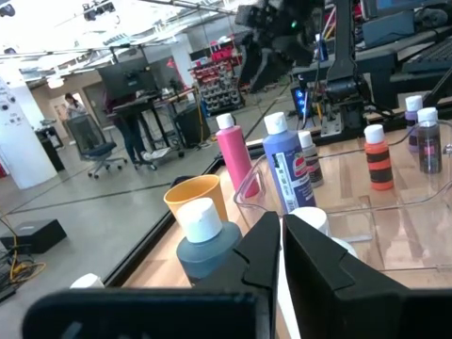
### Is the grey bottle at (204, 247) sitting left or right of the fingertips?
[1] left
[2] right
1

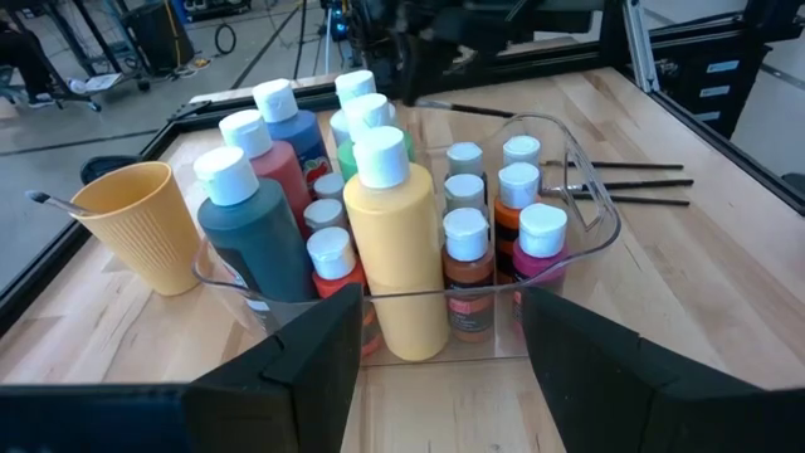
### Is the bottles at (379, 239) sitting left or right of the fingertips?
[1] left
[2] right
1

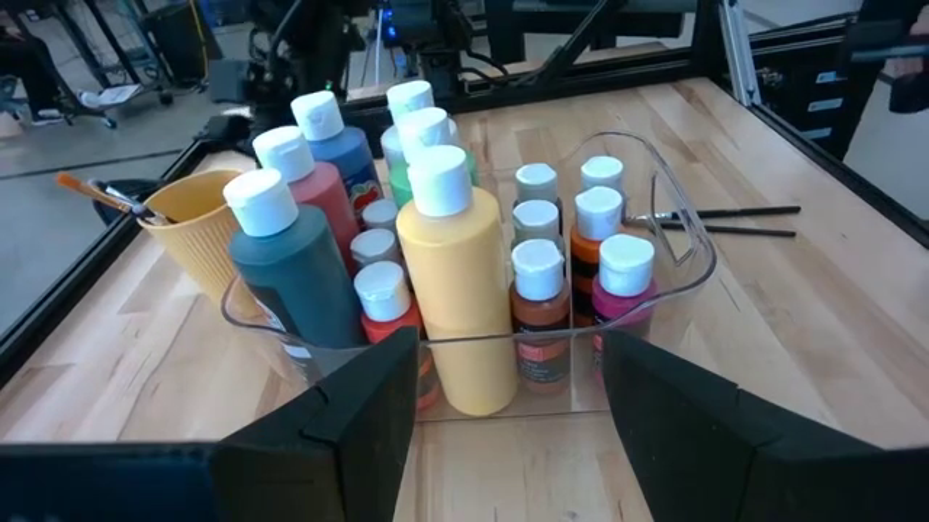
### Is the tall yellow bottle at (452, 296) sitting left or right of the fingertips?
[1] left
[2] right
1

